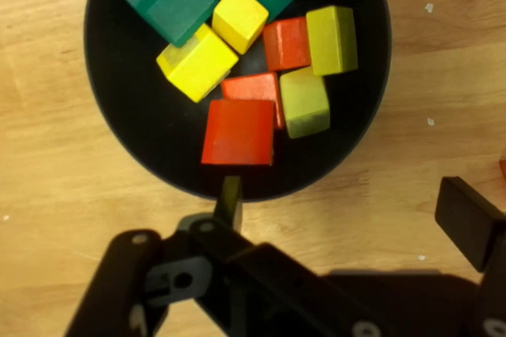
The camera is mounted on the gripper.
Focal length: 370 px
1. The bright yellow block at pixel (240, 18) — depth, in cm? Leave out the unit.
22.2
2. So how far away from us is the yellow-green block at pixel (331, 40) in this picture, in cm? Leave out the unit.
21.0
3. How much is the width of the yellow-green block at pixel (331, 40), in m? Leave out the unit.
0.029
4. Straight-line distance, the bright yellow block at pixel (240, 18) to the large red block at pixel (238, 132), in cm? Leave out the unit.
6.9
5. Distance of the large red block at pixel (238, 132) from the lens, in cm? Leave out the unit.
22.0
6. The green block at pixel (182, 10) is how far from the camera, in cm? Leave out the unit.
21.7
